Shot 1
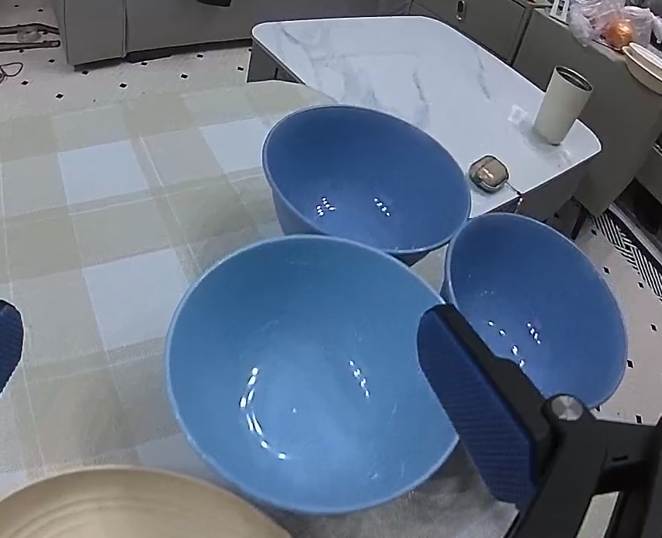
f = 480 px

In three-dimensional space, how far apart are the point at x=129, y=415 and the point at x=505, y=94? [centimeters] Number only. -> 121.0
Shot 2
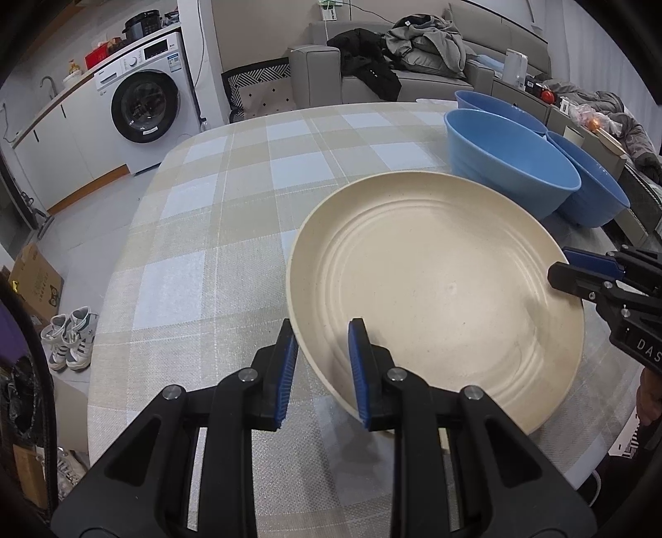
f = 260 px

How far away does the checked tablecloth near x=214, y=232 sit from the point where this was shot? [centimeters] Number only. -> 28.1
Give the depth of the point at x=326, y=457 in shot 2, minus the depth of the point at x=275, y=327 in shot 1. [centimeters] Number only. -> -23.4
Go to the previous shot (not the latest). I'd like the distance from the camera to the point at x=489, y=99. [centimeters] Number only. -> 113.6
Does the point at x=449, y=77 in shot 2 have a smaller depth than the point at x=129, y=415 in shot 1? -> No.
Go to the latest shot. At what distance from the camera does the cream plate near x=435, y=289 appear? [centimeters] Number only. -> 17.5
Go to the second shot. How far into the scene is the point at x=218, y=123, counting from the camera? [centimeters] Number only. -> 158.2
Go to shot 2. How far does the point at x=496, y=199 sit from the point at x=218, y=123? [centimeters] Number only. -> 195.5
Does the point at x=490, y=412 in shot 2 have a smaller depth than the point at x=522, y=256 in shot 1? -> Yes.
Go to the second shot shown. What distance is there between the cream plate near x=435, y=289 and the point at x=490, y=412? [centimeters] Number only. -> 12.9
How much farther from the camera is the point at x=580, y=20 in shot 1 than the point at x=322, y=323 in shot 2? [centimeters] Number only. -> 121.5
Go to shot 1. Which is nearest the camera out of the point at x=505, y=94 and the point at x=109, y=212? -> point at x=109, y=212
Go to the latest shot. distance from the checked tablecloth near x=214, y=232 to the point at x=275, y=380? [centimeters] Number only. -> 24.7
